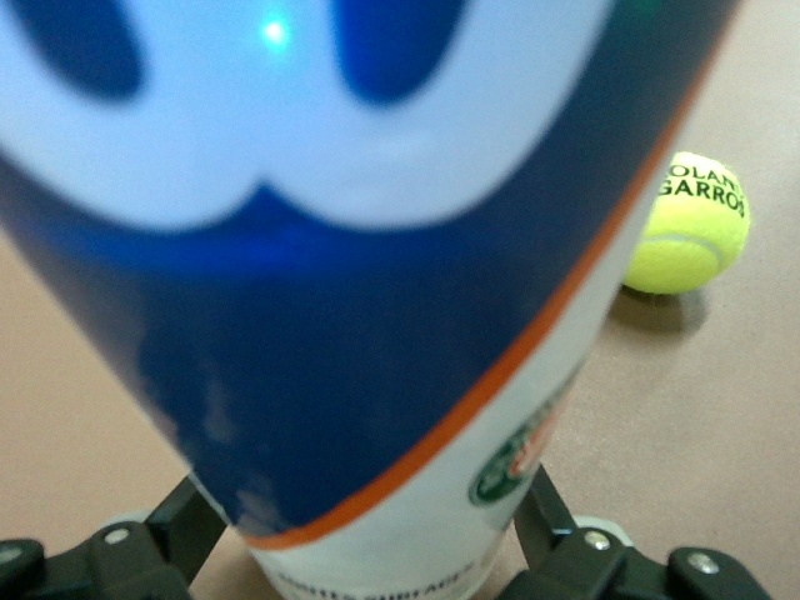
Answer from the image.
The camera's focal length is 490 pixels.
how far left right up down to get on the yellow-green tennis ball at 698,225
Answer in centimetres. -> 13.5 cm right and 9.2 cm up to line up with the yellow-green tennis ball at 698,225.
Determine the axial distance between the fingertips and the yellow-green tennis ball at 698,225. Answer in centimetres. -> Roughly 4.9 cm ahead of the tips.
